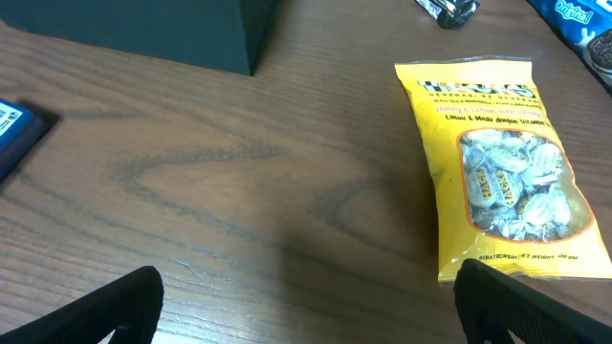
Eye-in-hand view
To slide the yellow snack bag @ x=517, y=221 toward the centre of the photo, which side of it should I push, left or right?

right

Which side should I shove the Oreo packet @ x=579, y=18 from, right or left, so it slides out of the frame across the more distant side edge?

right

